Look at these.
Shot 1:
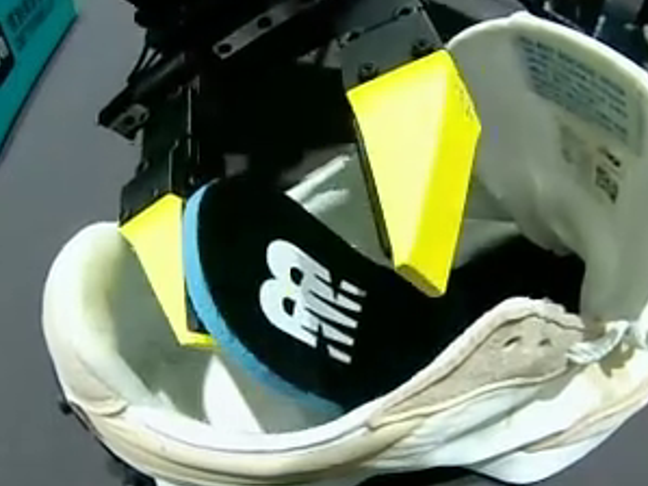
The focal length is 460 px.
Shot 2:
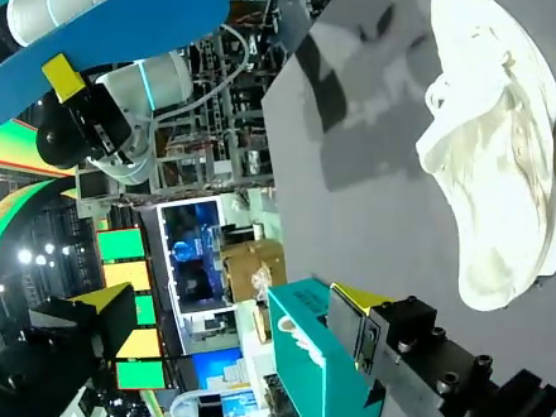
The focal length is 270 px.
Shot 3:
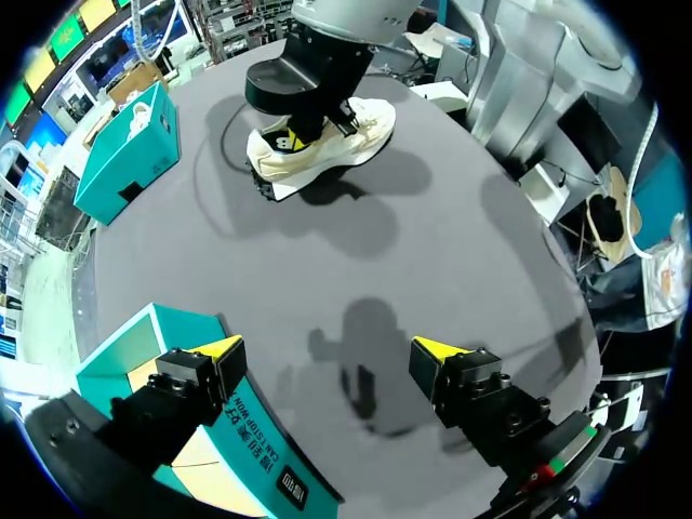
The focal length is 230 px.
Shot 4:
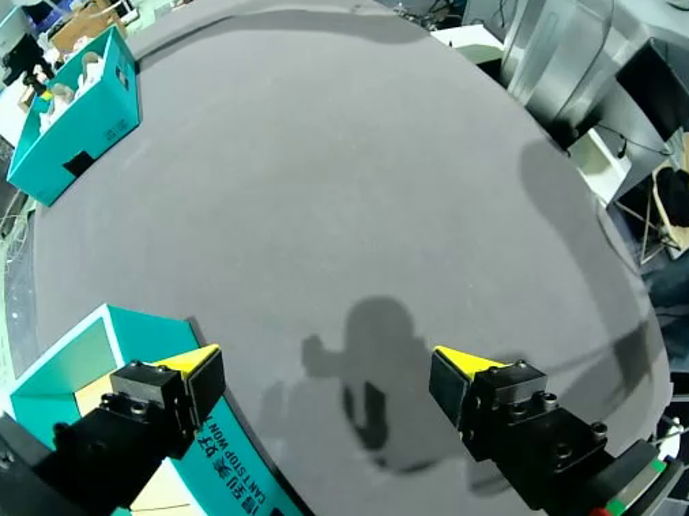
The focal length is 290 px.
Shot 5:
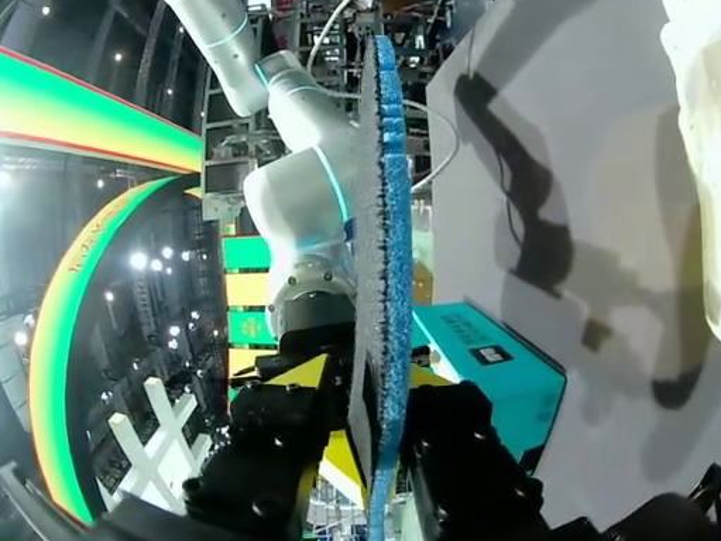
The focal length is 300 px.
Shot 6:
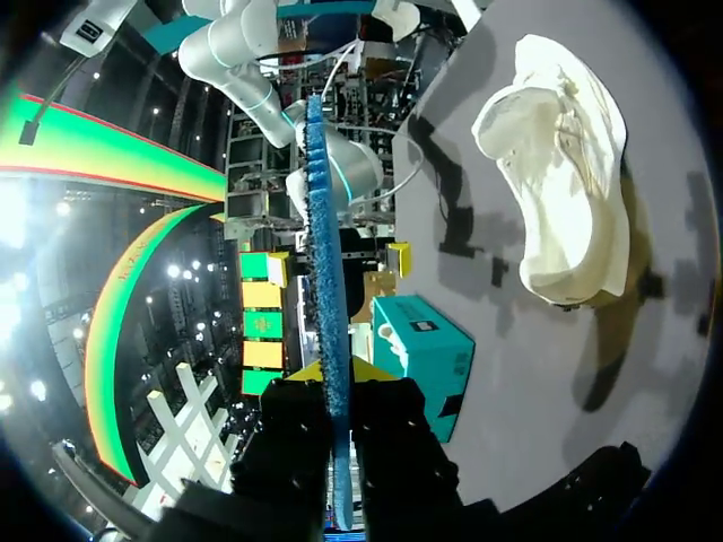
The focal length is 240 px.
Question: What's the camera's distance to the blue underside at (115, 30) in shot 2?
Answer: I'd say 14.9 cm.

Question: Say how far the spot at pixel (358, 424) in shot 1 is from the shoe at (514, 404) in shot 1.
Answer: ~5.0 cm

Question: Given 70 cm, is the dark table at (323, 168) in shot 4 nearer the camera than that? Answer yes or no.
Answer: Yes

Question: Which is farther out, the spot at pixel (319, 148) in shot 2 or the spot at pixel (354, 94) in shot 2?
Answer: The spot at pixel (319, 148) in shot 2, by depth.

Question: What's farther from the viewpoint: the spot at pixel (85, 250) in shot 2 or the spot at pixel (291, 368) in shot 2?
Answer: The spot at pixel (85, 250) in shot 2.

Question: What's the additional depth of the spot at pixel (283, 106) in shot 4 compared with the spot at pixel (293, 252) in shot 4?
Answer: My estimate is 6.5 cm.

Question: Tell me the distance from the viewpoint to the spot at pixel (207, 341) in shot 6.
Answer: 563.7 cm, roughly.

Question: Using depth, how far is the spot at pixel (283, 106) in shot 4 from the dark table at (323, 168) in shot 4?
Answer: Just about 13.7 cm.

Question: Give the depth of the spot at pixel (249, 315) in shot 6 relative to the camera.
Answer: The depth is 682.3 cm.

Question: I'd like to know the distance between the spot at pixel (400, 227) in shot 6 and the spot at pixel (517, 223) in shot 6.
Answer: 63.7 cm

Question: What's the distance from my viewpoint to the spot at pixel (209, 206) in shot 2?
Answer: Around 606.0 cm.

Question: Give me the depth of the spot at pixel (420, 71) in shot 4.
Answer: 41.0 cm from the camera.

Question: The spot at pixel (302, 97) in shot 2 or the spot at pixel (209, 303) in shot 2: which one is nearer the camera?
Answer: The spot at pixel (302, 97) in shot 2, I think.

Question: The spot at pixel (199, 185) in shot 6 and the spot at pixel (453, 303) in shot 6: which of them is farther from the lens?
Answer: The spot at pixel (199, 185) in shot 6 is the more distant one.

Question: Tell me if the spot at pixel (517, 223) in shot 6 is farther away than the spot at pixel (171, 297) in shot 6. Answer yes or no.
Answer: No

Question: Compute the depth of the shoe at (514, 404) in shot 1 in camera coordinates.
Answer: The camera is 11.8 cm from the shoe at (514, 404) in shot 1.

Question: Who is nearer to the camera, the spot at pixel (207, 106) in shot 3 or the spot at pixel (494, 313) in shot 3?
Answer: The spot at pixel (494, 313) in shot 3, it seems.

